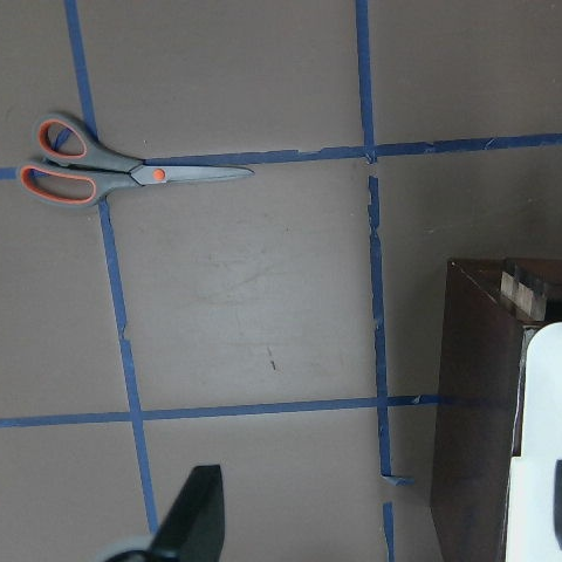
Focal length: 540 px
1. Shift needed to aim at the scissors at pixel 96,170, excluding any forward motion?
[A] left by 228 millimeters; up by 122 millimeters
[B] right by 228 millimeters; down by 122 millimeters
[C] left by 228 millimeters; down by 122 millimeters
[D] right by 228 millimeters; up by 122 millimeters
A
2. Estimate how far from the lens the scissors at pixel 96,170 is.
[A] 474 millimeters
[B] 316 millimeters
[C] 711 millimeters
A
